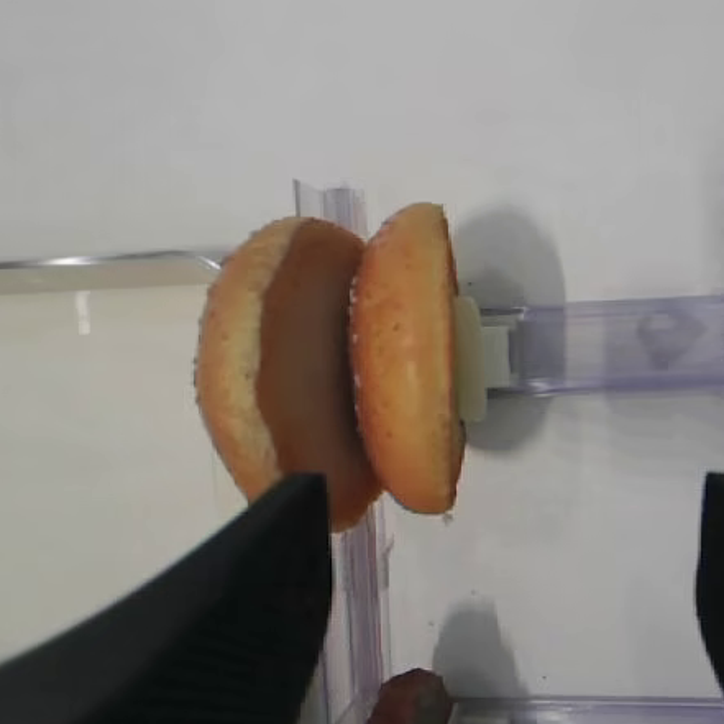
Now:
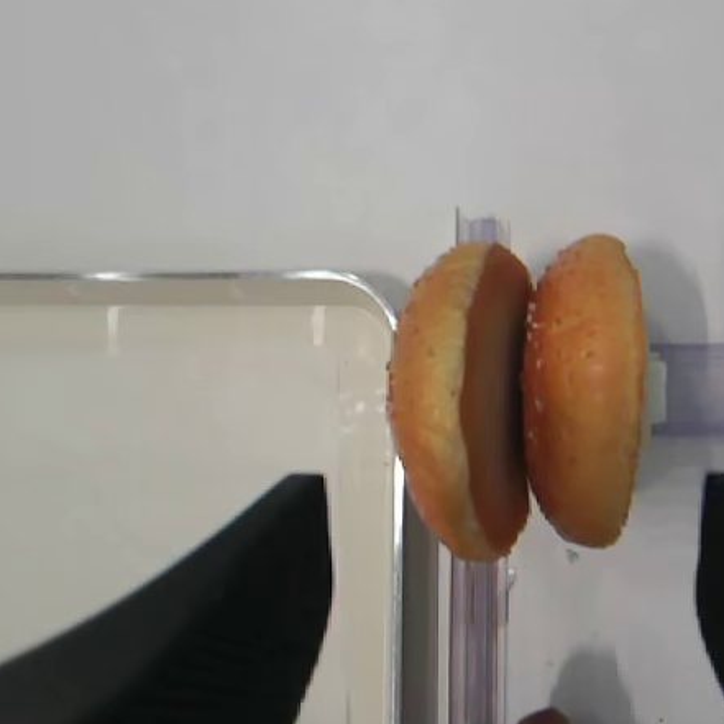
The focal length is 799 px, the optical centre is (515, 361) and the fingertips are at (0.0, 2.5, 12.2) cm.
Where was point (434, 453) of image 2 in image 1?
[235, 436]
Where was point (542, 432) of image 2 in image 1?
[363, 406]
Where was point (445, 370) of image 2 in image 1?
[239, 352]
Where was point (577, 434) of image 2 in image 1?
[390, 407]
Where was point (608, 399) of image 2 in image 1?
[417, 371]
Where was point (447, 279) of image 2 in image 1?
[248, 259]
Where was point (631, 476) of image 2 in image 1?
[450, 444]
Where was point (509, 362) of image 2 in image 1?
[335, 337]
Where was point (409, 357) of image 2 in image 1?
[207, 341]
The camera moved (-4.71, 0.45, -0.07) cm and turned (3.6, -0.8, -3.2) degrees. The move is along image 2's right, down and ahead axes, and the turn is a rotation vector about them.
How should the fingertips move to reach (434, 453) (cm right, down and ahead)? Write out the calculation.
In image 1: (235, 436)
Lens distortion: small
With the camera's turn undone = (235, 436) rotated by (-3.6, 0.8, 3.2) degrees = (240, 471)
Parallax in x = 240 − 434 = -194 px
Pixels from centre = 240 − 515 = -275 px
Depth = (focal length × move right − pixels from centre × move ahead) ÷ parallax = (799 × (-4.71) − (-275) × (-0.07)) ÷ (-194) = (-3763.29 − 19.25) ÷ (-194) = -3782.54 ÷ (-194) = 19.5 cm
Right of the camera = (x − centre x) × depth ÷ focal length = (434 − 515) × 19.5 ÷ 799 = -2.0 cm
Down from the camera = (y − centre y) × depth ÷ focal length = (453 − 361) × 19.5 ÷ 799 = 2.2 cm
From the fingertips = (right, down, depth) − fingertips = (-2.0, 2.2, 19.5) − (0.0, 2.5, 12.2) = (-2.0, -0.3, 7.3) cm
Is that point where the fingertips would close? no
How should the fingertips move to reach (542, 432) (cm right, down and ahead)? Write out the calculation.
In image 1: (363, 406)
Lens distortion: small
With the camera's turn undone = (363, 406) rotated by (-3.6, 0.8, 3.2) degrees = (370, 448)
Parallax in x = 370 − 542 = -172 px
Pixels from centre = 370 − 515 = -145 px
Depth = (focal length × move right − pixels from centre × move ahead) ÷ parallax = (799 × (-4.71) − (-145) × (-0.07)) ÷ (-172) = (-3763.29 − 10.15) ÷ (-172) = -3773.44 ÷ (-172) = 21.9 cm
Right of the camera = (x − centre x) × depth ÷ focal length = (542 − 515) × 21.9 ÷ 799 = 0.7 cm
Down from the camera = (y − centre y) × depth ÷ focal length = (432 − 361) × 21.9 ÷ 799 = 1.9 cm
From the fingertips = (right, down, depth) − fingertips = (0.7, 1.9, 21.9) − (0.0, 2.5, 12.2) = (0.7, -0.6, 9.7) cm
Is that point where the fingertips would close? no
